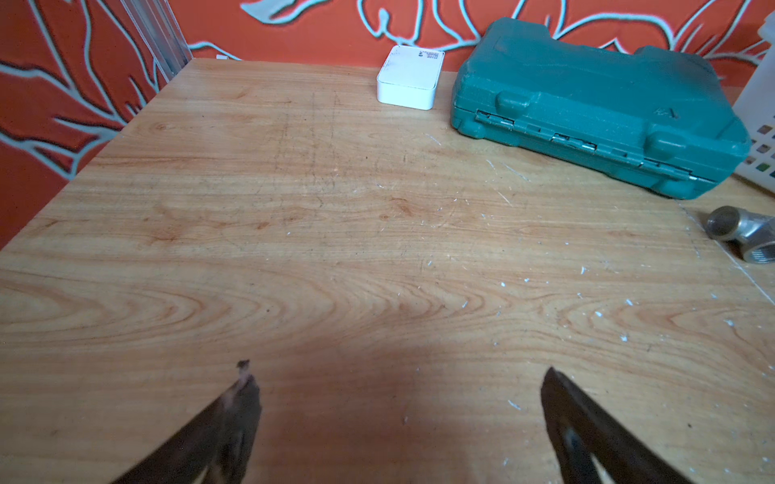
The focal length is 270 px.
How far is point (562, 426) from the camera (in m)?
0.080
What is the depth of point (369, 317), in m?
0.175
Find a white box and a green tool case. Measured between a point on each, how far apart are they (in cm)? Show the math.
White box: at (409, 80), depth ≈ 31.3 cm
Green tool case: at (587, 113), depth ≈ 23.3 cm
Difference across the image ≈ 16.3 cm
Depth difference = 31.3 - 23.3 = 8.0 cm
Distance = √(difference across the image² + depth difference²) = √(16.3² + 8.0²) = 18.2 cm
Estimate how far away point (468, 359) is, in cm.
16.2
